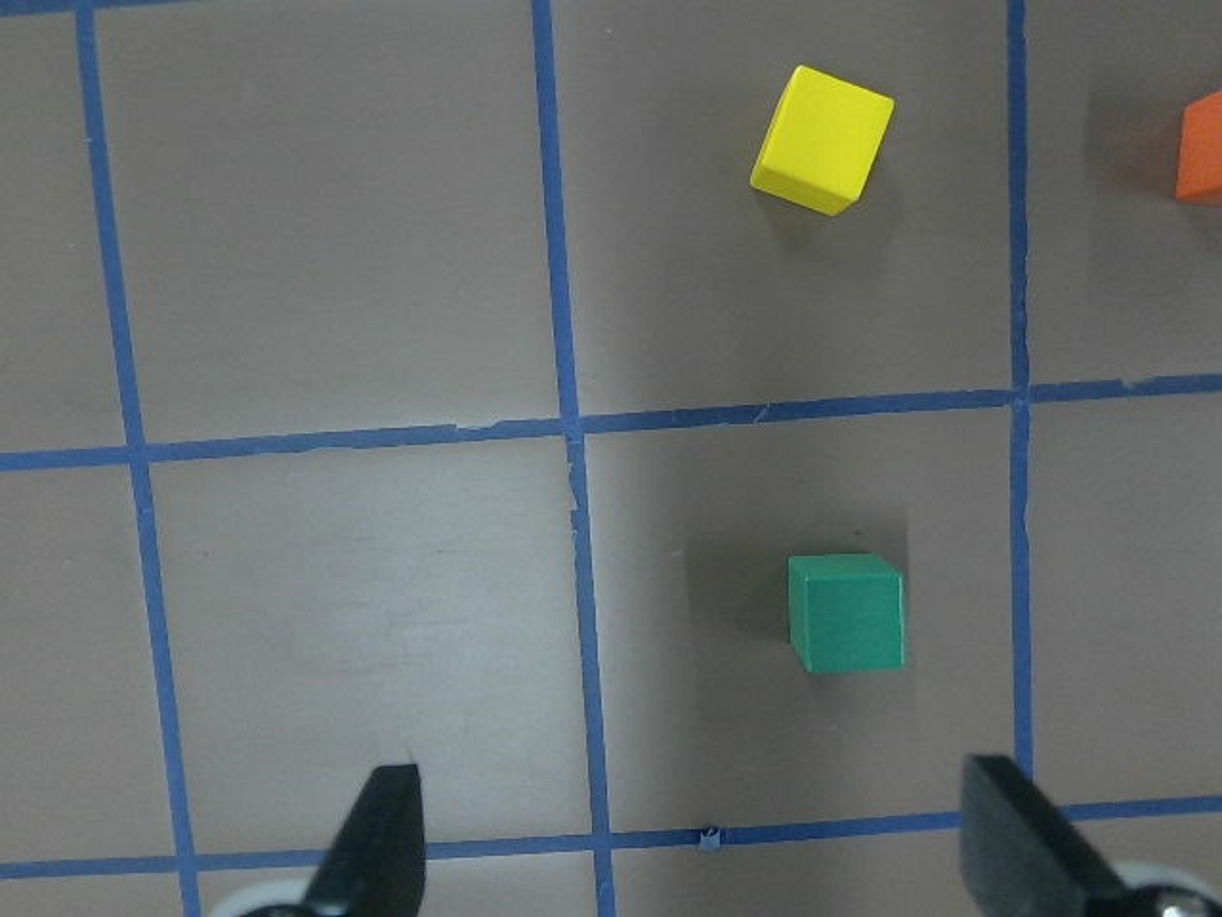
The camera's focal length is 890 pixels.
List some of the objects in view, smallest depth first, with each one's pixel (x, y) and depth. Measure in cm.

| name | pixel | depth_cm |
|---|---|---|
| yellow cube | [825, 134] | 41.5 |
| green cube | [846, 610] | 43.8 |

